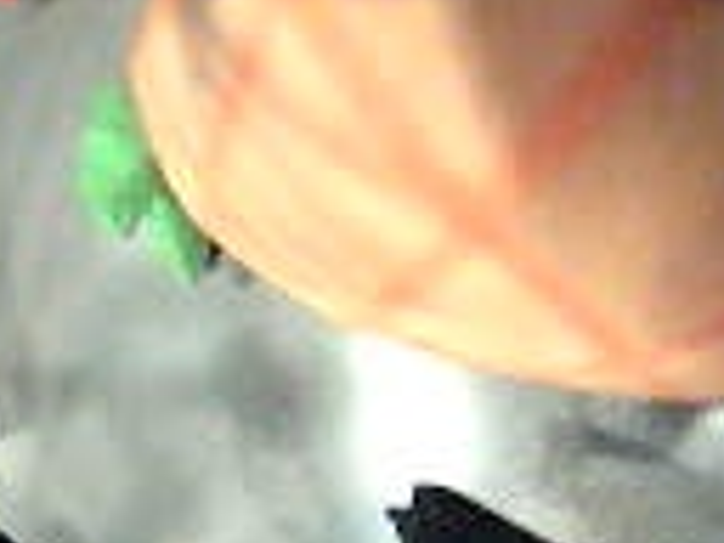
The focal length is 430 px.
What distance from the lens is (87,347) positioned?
0.167 metres

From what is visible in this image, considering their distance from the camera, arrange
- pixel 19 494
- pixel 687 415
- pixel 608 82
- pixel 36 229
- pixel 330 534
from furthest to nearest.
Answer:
pixel 19 494
pixel 36 229
pixel 330 534
pixel 687 415
pixel 608 82

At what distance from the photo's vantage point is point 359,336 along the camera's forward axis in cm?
11.4

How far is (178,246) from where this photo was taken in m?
0.109

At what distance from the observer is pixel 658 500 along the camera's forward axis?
82mm

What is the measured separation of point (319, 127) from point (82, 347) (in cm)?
19.4

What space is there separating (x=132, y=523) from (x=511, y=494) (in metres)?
0.179

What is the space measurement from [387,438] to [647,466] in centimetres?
7.0

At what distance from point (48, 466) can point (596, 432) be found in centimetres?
28.0

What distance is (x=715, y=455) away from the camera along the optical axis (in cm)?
7.7

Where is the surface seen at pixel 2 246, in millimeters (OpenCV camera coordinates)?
(-199, -27, 199)

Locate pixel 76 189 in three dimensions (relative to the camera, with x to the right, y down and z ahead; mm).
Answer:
(-119, -41, 163)

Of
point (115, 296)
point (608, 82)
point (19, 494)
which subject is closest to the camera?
point (608, 82)

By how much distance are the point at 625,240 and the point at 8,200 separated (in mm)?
270

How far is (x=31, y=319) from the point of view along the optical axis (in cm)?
18.8

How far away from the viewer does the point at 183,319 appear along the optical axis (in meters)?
0.140

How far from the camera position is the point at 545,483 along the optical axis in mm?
94

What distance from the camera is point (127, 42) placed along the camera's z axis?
148 millimetres

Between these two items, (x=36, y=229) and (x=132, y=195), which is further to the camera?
(x=36, y=229)

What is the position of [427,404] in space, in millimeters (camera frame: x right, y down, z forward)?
(17, 34, 107)

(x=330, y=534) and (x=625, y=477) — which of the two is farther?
(x=330, y=534)

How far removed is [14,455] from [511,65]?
344 millimetres

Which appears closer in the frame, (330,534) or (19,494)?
(330,534)
